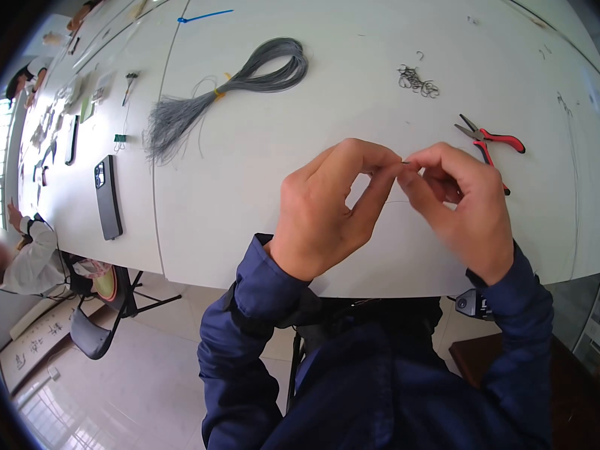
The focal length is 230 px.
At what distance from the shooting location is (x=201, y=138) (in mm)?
282

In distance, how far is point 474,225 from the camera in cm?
13.1

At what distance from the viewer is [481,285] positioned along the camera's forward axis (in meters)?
0.156

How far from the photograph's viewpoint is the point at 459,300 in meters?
0.209

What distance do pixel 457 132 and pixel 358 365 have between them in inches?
12.76

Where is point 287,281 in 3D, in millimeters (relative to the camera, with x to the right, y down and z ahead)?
(-11, 47, 189)

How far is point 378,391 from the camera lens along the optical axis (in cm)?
21.2

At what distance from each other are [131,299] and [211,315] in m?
0.996

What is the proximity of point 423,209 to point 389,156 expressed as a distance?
5.2cm

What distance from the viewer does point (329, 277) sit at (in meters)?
0.280

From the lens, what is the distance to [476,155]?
0.215m

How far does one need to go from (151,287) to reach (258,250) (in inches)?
64.40

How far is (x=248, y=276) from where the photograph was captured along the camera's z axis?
203 millimetres

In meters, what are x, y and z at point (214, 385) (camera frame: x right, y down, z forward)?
(-0.113, 0.198, 0.223)

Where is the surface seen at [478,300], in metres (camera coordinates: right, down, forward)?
(0.198, 0.083, 0.189)

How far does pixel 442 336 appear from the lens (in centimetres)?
107.4

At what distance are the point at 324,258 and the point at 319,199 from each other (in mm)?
54
